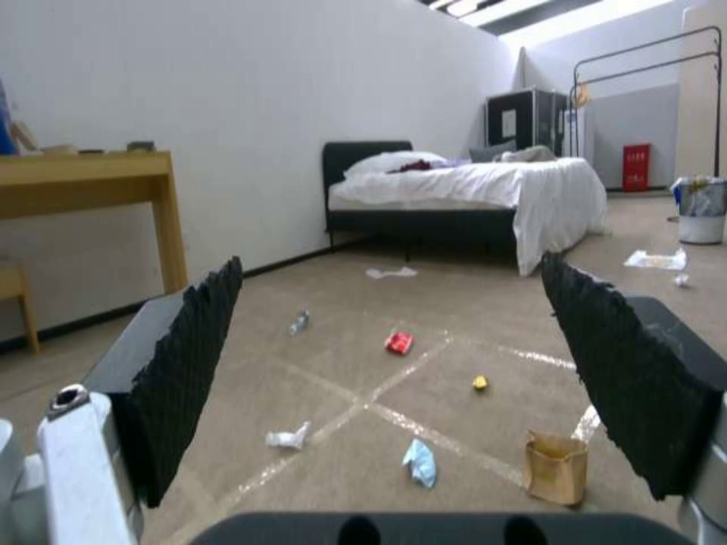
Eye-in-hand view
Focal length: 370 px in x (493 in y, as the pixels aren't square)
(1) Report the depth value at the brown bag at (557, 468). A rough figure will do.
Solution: 33 inches.
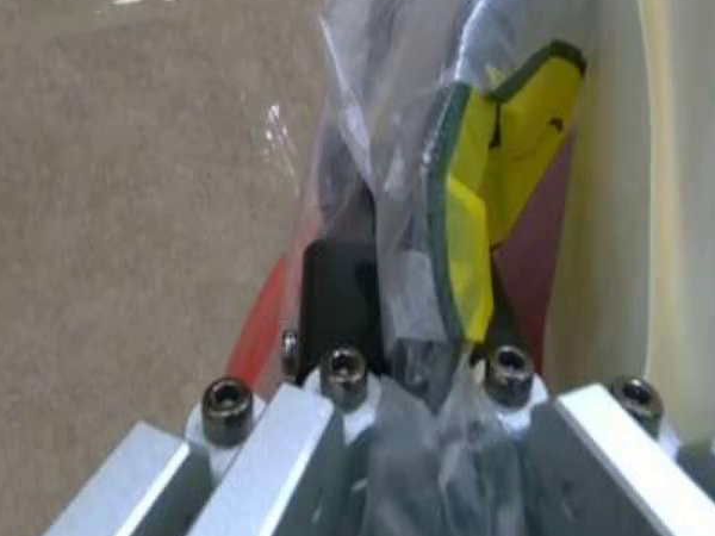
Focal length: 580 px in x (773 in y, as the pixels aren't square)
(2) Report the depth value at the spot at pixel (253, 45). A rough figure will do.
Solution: 26 inches.
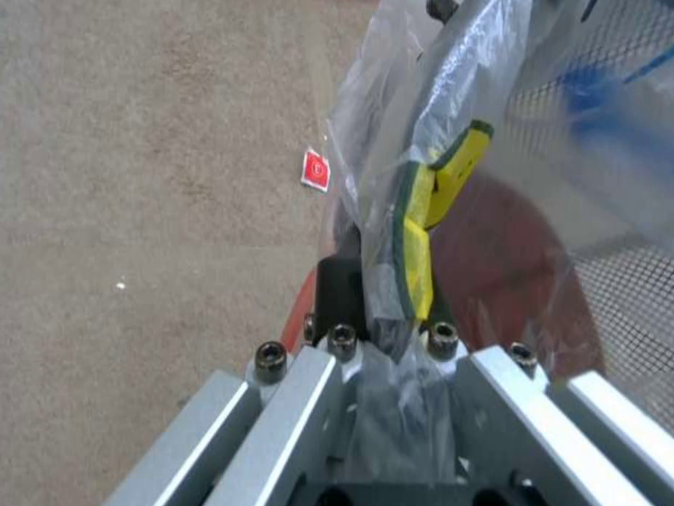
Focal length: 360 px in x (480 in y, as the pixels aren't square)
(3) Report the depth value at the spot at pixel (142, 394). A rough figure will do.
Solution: 15 inches.
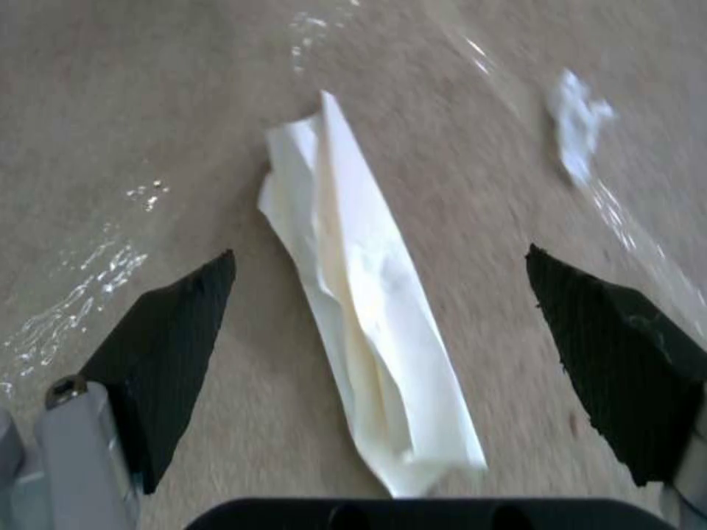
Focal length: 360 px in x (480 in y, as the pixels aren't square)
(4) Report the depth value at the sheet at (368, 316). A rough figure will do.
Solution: 10 inches.
